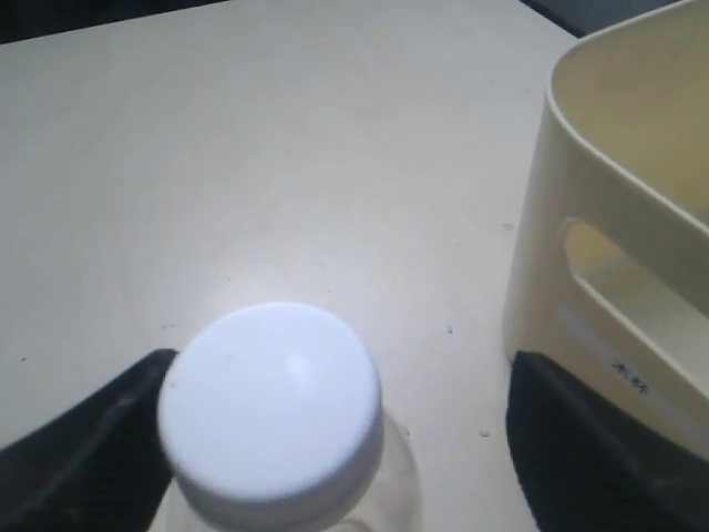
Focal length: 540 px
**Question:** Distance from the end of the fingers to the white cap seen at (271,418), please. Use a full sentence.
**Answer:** From the end effector fingertips to the white cap seen at (271,418) it is 3.8 centimetres.

